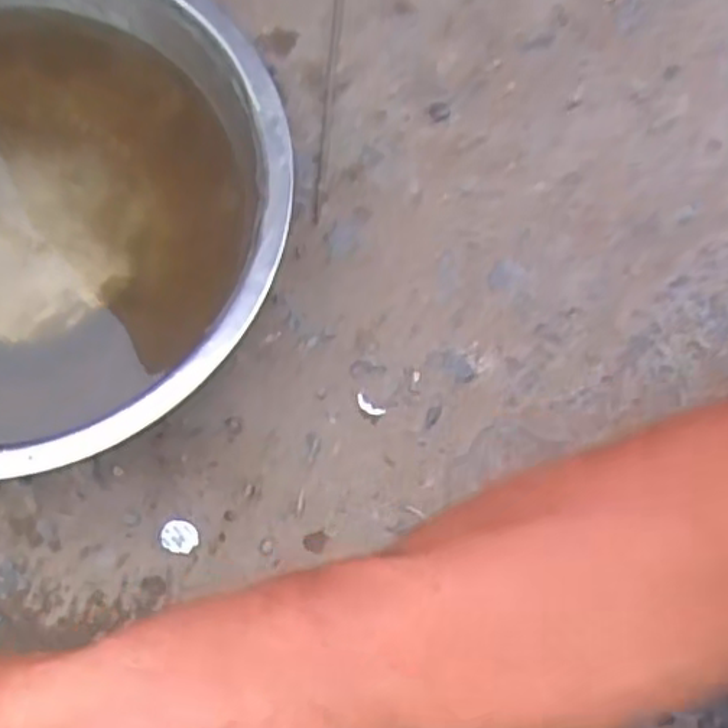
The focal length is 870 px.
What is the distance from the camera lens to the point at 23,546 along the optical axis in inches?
21.64

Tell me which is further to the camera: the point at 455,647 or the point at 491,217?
the point at 491,217

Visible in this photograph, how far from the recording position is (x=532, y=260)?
0.656 m

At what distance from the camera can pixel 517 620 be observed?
274 mm

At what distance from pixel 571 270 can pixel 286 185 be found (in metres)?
0.225

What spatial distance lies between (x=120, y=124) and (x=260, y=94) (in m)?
0.126

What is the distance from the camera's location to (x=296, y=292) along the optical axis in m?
0.632

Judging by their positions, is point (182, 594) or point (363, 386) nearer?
point (182, 594)

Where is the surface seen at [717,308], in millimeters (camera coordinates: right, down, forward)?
(243, -35, 648)

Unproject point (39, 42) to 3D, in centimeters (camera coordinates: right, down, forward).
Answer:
(-23.4, -22.7, 64.0)

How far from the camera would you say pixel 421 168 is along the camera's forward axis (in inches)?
26.63

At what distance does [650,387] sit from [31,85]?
487 mm

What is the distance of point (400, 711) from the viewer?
0.888ft

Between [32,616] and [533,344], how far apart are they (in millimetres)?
387

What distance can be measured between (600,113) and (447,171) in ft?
0.438

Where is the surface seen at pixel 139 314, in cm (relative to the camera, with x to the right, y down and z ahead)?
(-15.2, -3.2, 58.4)

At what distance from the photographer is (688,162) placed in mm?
709

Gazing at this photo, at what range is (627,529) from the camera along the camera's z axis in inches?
10.88

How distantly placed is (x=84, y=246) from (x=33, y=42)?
0.159 metres

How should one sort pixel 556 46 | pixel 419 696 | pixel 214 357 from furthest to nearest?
pixel 556 46
pixel 214 357
pixel 419 696

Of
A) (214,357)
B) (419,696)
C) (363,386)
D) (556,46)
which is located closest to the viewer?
(419,696)

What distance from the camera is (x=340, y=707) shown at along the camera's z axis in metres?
0.267

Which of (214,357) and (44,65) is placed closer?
(214,357)
